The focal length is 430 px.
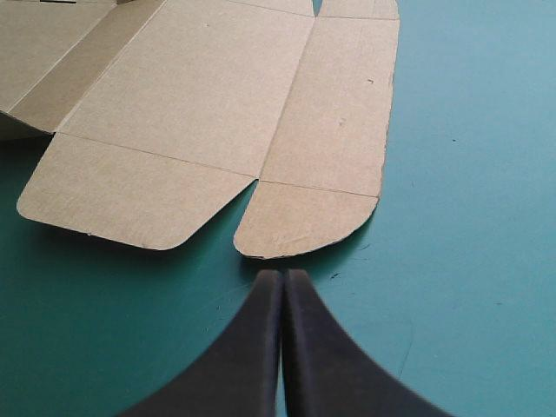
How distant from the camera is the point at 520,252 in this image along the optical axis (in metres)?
0.296

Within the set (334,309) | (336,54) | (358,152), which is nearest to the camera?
(334,309)

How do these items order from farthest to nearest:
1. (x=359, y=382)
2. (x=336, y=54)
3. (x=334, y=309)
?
(x=336, y=54), (x=334, y=309), (x=359, y=382)

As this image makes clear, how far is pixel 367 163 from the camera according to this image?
1.170 ft

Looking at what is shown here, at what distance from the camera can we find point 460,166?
35.1 centimetres

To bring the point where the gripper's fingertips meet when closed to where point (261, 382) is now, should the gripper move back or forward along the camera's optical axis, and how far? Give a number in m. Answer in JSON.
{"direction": "back", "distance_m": 0.055}

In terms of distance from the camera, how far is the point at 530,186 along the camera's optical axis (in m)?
0.334

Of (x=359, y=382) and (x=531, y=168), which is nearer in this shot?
(x=359, y=382)

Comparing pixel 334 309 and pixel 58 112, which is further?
pixel 58 112

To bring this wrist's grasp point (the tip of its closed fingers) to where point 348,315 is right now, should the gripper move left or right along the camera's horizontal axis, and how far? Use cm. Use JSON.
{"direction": "right", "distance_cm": 4.4}

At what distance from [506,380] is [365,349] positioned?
0.079 m

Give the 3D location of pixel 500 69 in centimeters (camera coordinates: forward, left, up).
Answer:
(43.3, -22.4, 11.9)

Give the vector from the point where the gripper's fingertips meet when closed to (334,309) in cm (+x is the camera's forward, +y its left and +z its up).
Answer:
(15.3, -3.5, -4.6)

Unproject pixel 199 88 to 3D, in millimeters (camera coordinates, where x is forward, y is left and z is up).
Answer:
(430, 78, 100)

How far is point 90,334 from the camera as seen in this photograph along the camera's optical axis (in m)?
0.273

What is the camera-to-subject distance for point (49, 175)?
1.117 feet

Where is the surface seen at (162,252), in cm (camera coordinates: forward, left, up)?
(31.1, 8.3, -4.6)

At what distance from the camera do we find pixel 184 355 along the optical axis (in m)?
0.261

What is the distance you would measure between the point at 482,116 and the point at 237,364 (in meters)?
0.380

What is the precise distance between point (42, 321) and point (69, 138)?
16.5 centimetres

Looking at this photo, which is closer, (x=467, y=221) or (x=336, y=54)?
(x=467, y=221)

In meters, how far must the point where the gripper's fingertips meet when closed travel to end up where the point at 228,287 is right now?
0.173

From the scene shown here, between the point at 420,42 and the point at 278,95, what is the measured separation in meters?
0.178

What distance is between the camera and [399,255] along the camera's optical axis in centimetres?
29.9

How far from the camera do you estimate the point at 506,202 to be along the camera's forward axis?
32.4 cm

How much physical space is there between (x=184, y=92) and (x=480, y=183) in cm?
28.1

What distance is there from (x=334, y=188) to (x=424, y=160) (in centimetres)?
8.2
